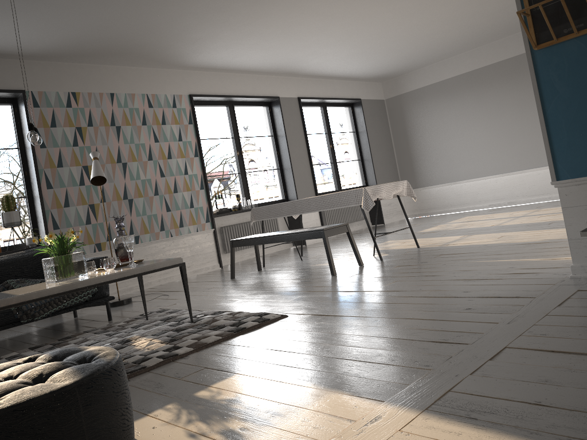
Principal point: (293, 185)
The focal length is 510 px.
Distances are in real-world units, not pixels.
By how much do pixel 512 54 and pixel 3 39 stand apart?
7.92 metres

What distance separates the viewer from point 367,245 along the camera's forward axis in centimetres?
701

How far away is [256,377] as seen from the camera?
2.30m

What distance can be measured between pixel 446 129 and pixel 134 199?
6293 millimetres

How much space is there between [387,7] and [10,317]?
5.38 metres

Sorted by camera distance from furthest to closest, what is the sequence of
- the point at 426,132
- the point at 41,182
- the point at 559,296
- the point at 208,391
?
1. the point at 426,132
2. the point at 41,182
3. the point at 559,296
4. the point at 208,391

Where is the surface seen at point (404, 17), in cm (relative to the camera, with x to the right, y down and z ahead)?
(153, -231, 699)

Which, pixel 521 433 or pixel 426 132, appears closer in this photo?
pixel 521 433

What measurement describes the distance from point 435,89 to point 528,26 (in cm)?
723

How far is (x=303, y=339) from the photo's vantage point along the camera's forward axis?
2.80 metres

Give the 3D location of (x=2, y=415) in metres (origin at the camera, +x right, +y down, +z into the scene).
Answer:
(-0.80, 0.63, 1.39)

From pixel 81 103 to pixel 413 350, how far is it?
5531mm

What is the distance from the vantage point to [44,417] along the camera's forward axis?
56.5 inches

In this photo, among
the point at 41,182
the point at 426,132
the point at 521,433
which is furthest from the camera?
the point at 426,132

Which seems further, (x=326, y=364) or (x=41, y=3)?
(x=41, y=3)

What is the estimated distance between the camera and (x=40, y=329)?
4.86 meters

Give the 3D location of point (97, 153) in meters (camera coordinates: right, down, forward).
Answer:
(-2.15, -0.35, 5.56)

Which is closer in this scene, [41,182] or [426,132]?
[41,182]

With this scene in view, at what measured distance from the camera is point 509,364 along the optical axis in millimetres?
1922

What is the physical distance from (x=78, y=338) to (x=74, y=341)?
85 millimetres

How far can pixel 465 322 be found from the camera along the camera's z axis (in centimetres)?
256

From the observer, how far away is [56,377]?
161 centimetres

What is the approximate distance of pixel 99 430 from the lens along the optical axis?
1.55 metres
